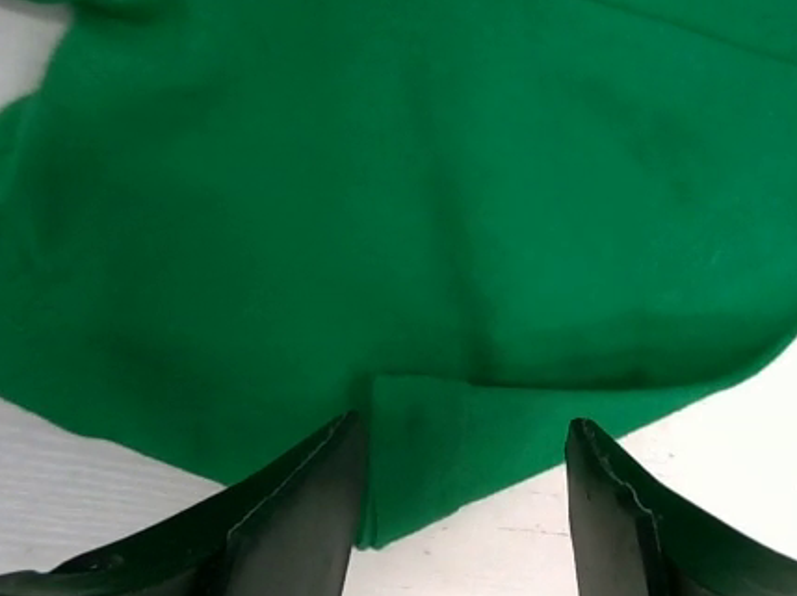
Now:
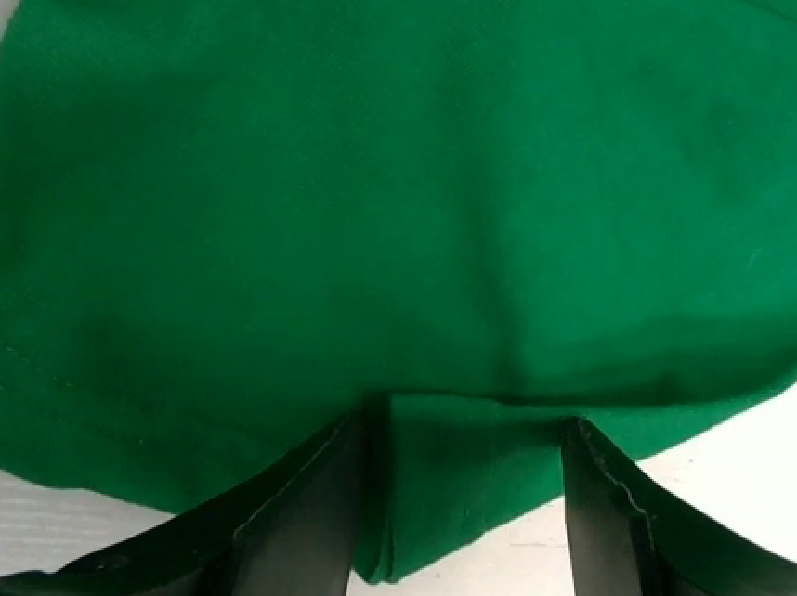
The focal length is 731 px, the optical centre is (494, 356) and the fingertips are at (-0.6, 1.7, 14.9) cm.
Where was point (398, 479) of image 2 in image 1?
[378, 451]
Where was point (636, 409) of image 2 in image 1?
[603, 392]
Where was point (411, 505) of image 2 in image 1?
[391, 476]
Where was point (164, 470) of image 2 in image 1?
[176, 427]
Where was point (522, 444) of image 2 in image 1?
[497, 422]
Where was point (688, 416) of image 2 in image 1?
[655, 400]
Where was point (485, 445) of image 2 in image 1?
[459, 421]
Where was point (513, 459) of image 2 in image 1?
[488, 435]
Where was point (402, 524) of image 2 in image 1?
[383, 492]
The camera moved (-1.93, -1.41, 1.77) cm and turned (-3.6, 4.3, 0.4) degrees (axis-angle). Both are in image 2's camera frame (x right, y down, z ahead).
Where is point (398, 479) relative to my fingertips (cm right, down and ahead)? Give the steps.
Match in image 1: (378, 451)
Lens distortion: small
Corrected for the turn = (378, 451) rotated by (3.6, -4.3, -0.4) degrees = (322, 407)
Disparity in x = 322 - 398 = -76 px
Pixels from centre = 322 - 494 = -172 px
Depth = (focal length * move right - pixels from centre * move ahead) / disparity = (731 * (-1.93) - (-172) * 1.77) / (-76) = (-1410.83 - (-304.44)) / (-76) = -1106.39 / (-76) = 14.6 cm
Right of the camera = (x - centre x) * depth / focal length = (398 - 494) * 14.6 / 731 = -1.9 cm
Down from the camera = (y - centre y) * depth / focal length = (479 - 356) * 14.6 / 731 = 2.5 cm
Offset = (right, down, depth) - fingertips = (-1.9, 2.5, 14.6) - (-0.6, 1.7, 14.9) = (-1.3, 0.8, -0.3) cm
If I closed now, would that point be between the fingertips? yes
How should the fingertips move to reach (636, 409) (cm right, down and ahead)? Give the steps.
Match in image 1: (603, 392)
Lens distortion: small
Corrected for the turn = (603, 392) rotated by (3.6, -4.3, -0.4) degrees = (547, 345)
Disparity in x = 547 - 636 = -89 px
Pixels from centre = 547 - 494 = 53 px
Depth = (focal length * move right - pixels from centre * move ahead) / disparity = (731 * (-1.93) - 53 * 1.77) / (-89) = (-1410.83 - 93.81) / (-89) = -1504.64 / (-89) = 16.9 cm
Right of the camera = (x - centre x) * depth / focal length = (636 - 494) * 16.9 / 731 = 3.3 cm
Down from the camera = (y - centre y) * depth / focal length = (409 - 356) * 16.9 / 731 = 1.2 cm
Offset = (right, down, depth) - fingertips = (3.3, 1.2, 16.9) - (-0.6, 1.7, 14.9) = (3.9, -0.5, 2.0) cm
If I closed now, would that point be between the fingertips? no
